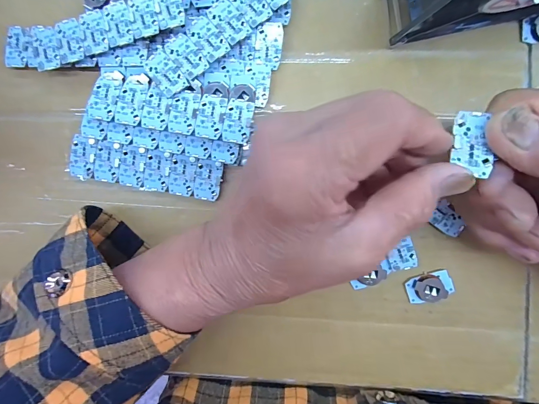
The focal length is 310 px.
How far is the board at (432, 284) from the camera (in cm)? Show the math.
Endpoints: (406, 294), (452, 281)
True span ≈ 3.2 cm
Span in the image = √((452 − 406)² + (294 − 281)²) = 48 px
Depth = focal length × true span ÷ span in the image = 310 × 3.2 ÷ 48 = 20.7 cm
